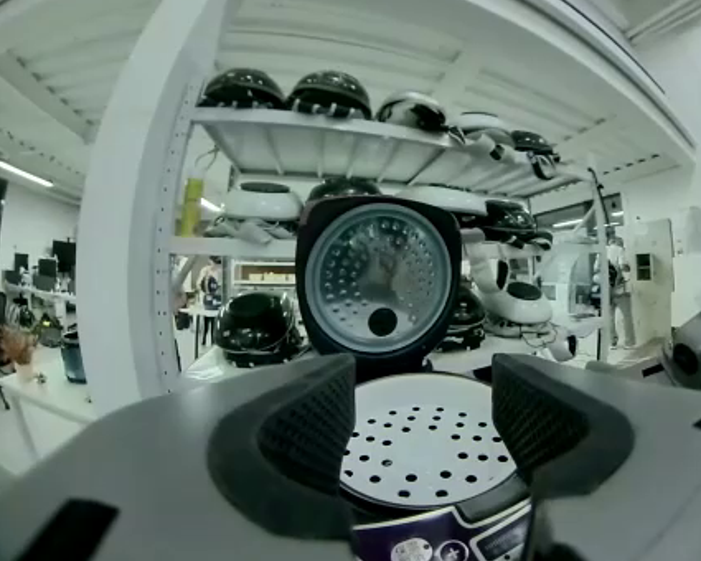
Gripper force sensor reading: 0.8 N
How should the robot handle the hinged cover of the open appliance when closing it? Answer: Swing it down gently on its hinge until it closes, keeping the gripper fingers clear of the gap.
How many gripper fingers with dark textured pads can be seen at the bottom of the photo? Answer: Two fingers
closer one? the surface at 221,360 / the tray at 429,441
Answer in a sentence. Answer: Between the surface at 221,360 and the tray at 429,441, the one that comes first in depth is the tray at 429,441.
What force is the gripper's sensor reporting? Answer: The gripper's force sensor is reporting 0.8 N.
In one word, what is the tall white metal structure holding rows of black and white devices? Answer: Shelf
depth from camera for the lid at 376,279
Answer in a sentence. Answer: In camera coordinates, the lid at 376,279 has a depth of 38.8 centimeters.
